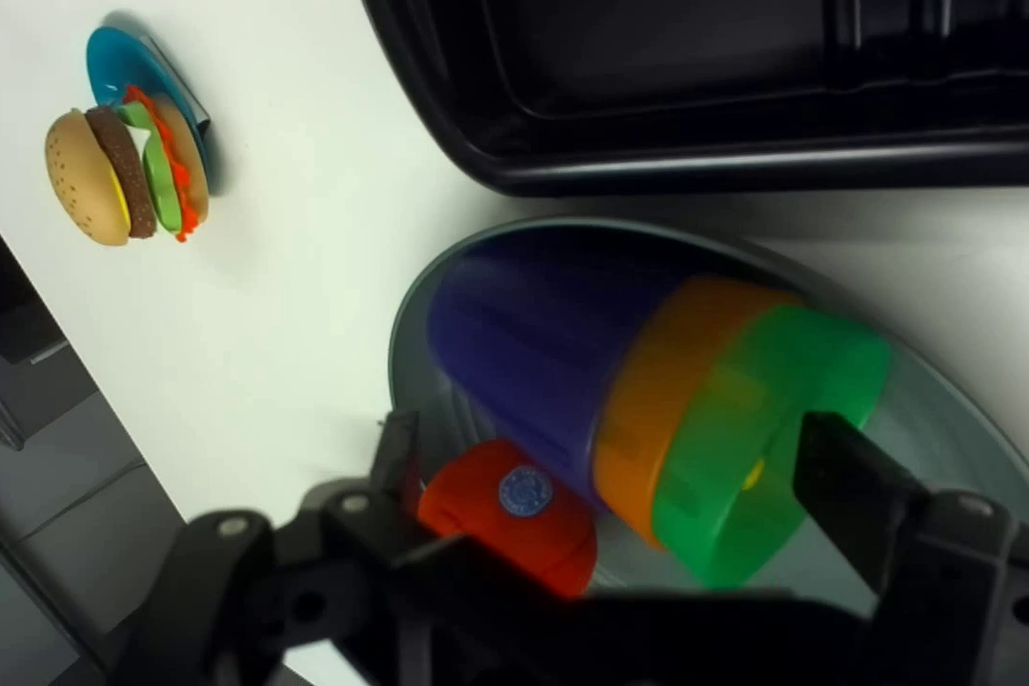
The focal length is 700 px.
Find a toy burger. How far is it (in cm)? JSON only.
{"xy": [129, 166], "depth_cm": 33.9}
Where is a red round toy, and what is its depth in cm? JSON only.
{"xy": [505, 518], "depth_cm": 28.8}
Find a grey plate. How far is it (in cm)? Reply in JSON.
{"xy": [953, 457], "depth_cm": 19.0}
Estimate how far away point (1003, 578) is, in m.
0.091
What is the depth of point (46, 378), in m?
2.489
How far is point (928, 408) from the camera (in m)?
0.185
